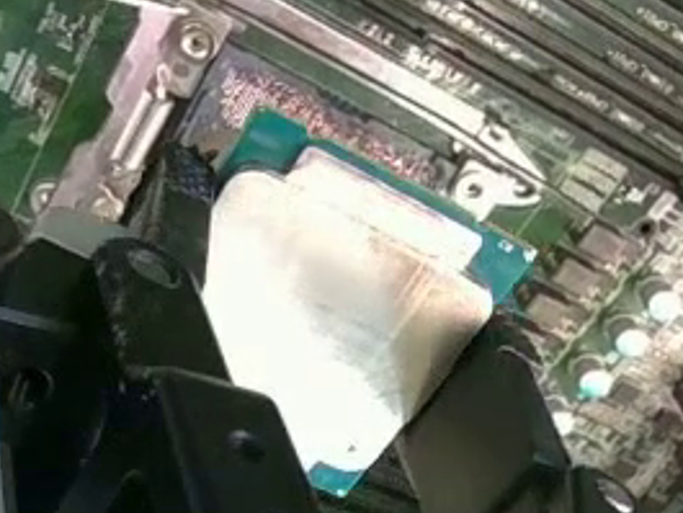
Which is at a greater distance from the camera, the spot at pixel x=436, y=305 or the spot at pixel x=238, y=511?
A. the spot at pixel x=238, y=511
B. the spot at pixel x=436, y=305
B
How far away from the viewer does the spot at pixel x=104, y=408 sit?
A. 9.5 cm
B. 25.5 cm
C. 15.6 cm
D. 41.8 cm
A
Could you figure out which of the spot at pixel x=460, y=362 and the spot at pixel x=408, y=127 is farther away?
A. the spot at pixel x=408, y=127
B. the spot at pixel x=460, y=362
A
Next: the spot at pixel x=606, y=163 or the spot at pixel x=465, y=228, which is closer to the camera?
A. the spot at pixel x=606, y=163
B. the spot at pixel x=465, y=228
B
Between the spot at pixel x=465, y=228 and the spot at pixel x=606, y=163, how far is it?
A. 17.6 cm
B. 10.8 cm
B
